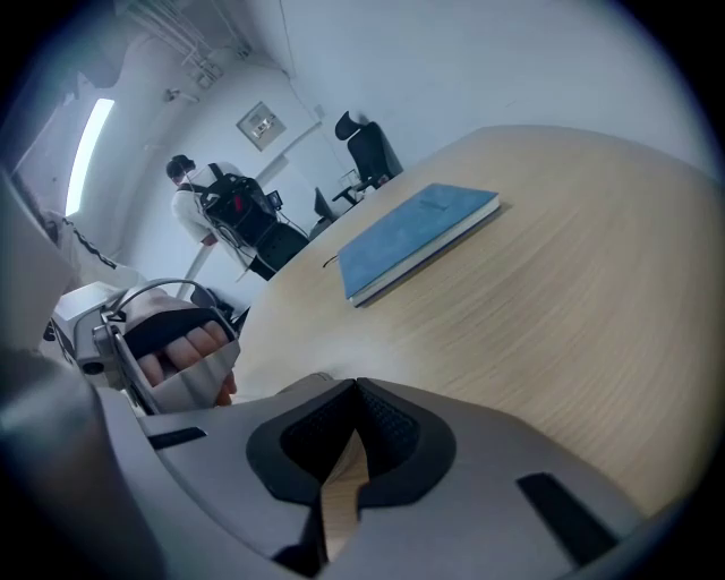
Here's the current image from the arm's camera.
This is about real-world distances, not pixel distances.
Pixel (x=287, y=179) from pixel (x=369, y=182), distance?
Answer:
I get 109.3cm.
Estimate the distance from the camera to pixel (x=325, y=339).
Answer:
About 19.6cm.
How far is pixel (x=372, y=250) from where the picture was taken?
Answer:
Looks like 22.8cm.
Looking at this photo, would you say pixel (x=369, y=182) is nearer to the camera than pixel (x=468, y=153)? True or false?
Answer:
False.
Give me the depth of pixel (x=359, y=254).
Answer:
Depth: 24.4cm.
For pixel (x=287, y=179) and pixel (x=383, y=323), whose distance to the camera is larger?
Answer:
Pixel (x=287, y=179), by depth.
